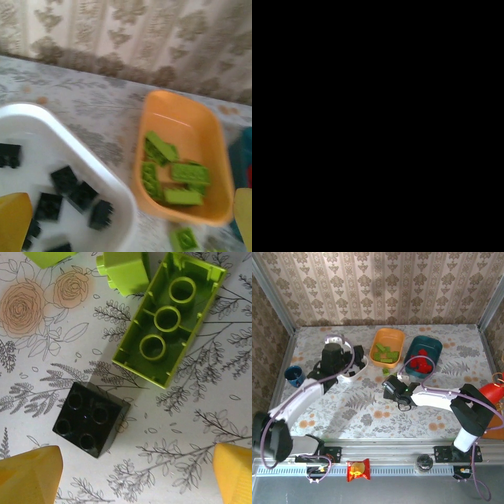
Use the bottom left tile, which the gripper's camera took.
- Give the vertical distance between the gripper's pointing direction and the black square brick at <90, 419> in the hand-mounted camera view.
- Up: 0.6 cm
- By how much should the gripper move forward to bring its tips level with the black square brick at <90, 419>?
- 2.0 cm
- So is the black square brick at <90, 419> left of the fingers, or right of them?
- Left
